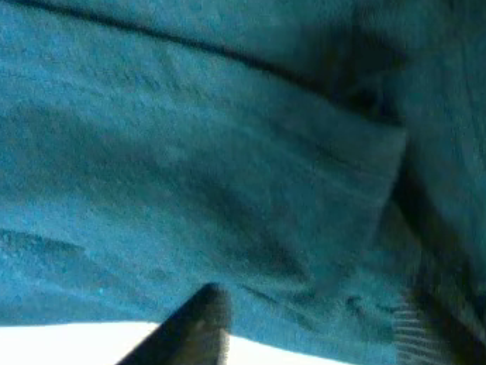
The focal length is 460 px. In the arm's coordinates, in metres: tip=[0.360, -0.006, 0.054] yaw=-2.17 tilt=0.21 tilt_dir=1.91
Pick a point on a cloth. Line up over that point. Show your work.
Cloth: pixel (204, 89)
Going straight down, the gripper lands at: (325, 209)
Gap right in the image ≈ -0.031 m
Gap up in the image ≈ 0.030 m
Image right, in the arm's axes = (cos(yaw), sin(yaw)) = (cos(-2.17), sin(-2.17)) = (-0.564, -0.826)
Image up, in the arm's axes = (-sin(yaw), cos(yaw)) = (0.826, -0.564)
Move = gap right * image right + gap up * image up = -0.031 * (-0.564, -0.826) + 0.030 * (0.826, -0.564) = (0.042, 0.009) m
Target = tip + move = (0.360, -0.006) + (0.042, 0.009) = (0.402, 0.003) m
Length of the move = sqrt(0.042^2 + 0.009^2) = 0.043 m
Lined up already (within 0.02 m)? 0.043 >= 0.02, so no
